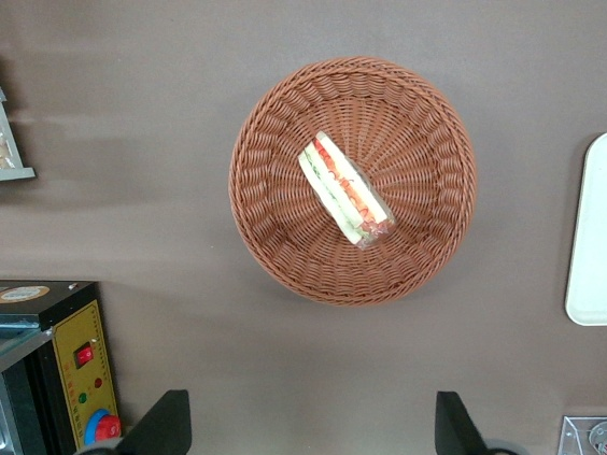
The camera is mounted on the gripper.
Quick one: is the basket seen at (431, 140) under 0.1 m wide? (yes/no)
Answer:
No.
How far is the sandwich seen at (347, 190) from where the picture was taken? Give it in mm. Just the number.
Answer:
452
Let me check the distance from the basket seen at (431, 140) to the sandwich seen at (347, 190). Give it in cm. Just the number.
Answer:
13.9
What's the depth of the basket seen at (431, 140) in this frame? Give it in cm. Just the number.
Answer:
51.1
